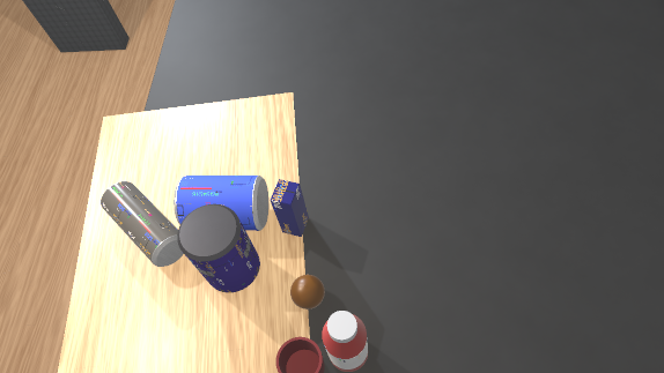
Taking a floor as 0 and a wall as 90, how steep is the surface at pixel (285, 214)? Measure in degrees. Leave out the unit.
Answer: 90
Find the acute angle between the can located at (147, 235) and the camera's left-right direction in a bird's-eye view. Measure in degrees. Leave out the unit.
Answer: 45
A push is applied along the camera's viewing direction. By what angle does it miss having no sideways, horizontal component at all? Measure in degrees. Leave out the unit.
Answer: 33
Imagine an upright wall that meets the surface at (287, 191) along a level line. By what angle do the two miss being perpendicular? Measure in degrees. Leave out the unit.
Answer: 0
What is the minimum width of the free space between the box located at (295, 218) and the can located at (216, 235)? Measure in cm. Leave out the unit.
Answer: 4.4
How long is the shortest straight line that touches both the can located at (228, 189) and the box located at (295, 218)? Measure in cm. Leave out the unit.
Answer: 2.3
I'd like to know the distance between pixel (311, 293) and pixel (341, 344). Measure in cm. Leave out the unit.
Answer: 10.2
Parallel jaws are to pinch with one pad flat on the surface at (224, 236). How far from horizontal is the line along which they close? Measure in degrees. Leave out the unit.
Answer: 90
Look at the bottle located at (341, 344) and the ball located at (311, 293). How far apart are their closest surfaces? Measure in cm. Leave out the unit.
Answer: 4.0
